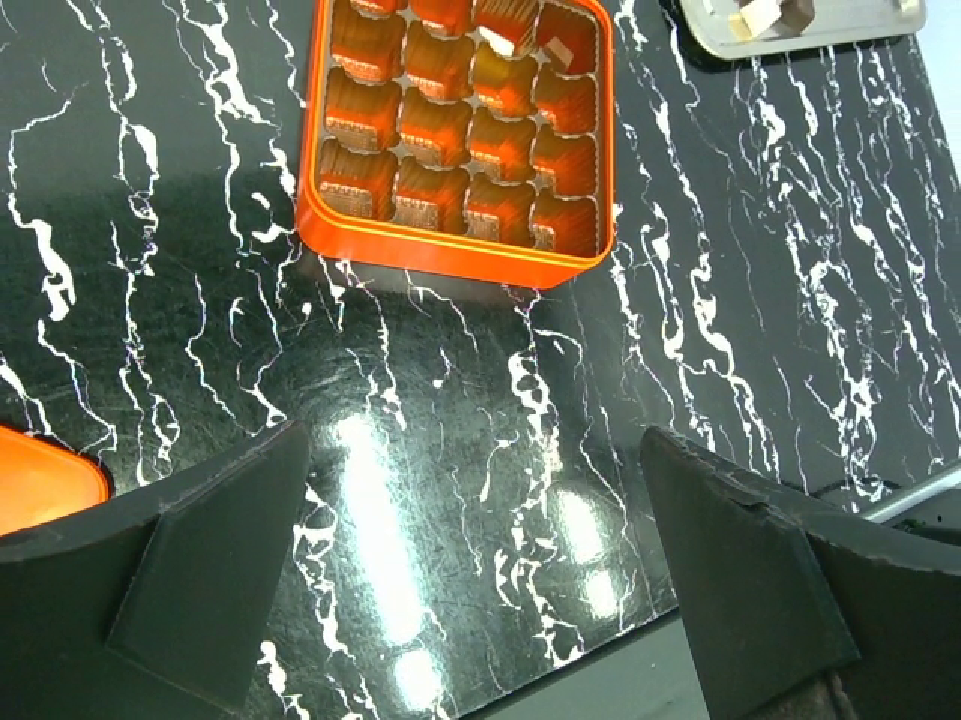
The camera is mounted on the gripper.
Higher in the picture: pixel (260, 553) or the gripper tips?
The gripper tips are higher in the picture.

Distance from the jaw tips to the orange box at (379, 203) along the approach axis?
Looks like 21.8 cm.

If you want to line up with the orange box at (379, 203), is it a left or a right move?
Left for the orange box at (379, 203).

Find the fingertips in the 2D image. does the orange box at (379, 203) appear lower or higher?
In the 2D image, the orange box at (379, 203) appears higher than the fingertips.

